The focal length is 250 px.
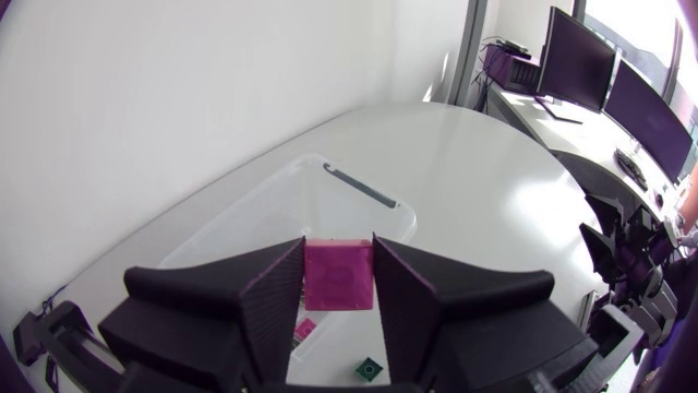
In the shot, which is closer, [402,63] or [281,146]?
[281,146]

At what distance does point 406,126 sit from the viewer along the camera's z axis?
735 millimetres

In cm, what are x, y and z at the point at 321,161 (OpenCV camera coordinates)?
(-2.5, -2.4, 35.1)

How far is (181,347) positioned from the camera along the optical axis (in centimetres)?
3.0

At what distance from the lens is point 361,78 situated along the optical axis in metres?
0.769

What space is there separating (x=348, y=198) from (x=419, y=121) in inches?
20.32

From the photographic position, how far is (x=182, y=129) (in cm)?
45.0

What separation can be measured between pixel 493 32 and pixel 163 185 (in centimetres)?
230.5

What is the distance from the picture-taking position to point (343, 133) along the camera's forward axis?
702 millimetres

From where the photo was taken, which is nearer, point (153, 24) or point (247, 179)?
point (153, 24)

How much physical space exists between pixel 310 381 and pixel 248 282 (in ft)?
1.172

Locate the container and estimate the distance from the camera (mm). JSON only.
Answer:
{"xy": [375, 223], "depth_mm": 339}

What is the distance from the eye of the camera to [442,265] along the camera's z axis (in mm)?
61

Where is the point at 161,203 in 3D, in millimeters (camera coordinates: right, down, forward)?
(-430, 62, 489)

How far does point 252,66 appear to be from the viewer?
492mm

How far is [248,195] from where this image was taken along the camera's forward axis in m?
0.312

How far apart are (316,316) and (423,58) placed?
3.467ft

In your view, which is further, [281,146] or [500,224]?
[281,146]
